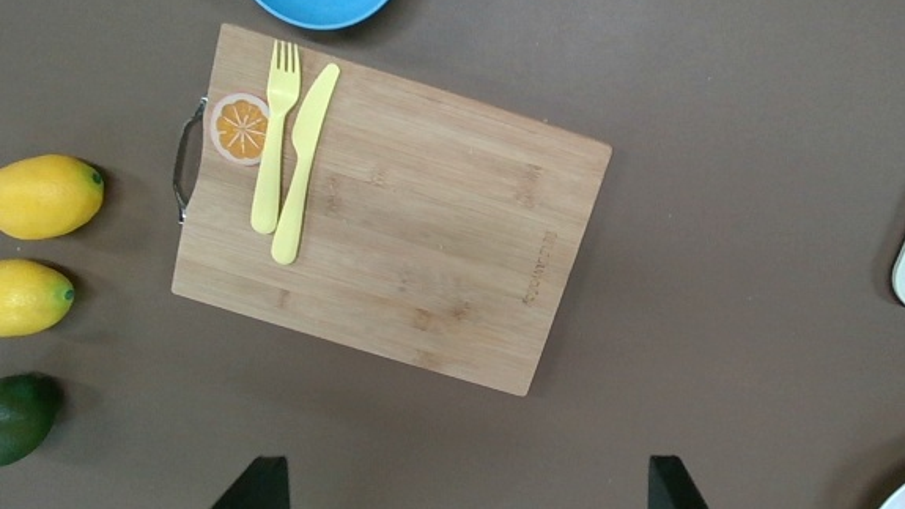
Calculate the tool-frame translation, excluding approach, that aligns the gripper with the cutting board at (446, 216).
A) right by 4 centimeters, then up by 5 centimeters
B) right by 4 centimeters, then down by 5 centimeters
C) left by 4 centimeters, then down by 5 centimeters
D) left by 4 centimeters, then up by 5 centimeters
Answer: D
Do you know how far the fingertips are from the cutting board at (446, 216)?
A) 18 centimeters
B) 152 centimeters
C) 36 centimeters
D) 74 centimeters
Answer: C
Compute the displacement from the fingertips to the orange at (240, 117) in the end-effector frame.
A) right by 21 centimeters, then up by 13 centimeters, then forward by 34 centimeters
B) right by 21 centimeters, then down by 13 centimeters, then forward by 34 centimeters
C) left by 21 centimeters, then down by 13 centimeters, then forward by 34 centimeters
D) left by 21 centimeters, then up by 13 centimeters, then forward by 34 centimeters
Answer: D
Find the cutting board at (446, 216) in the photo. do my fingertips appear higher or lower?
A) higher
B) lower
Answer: B
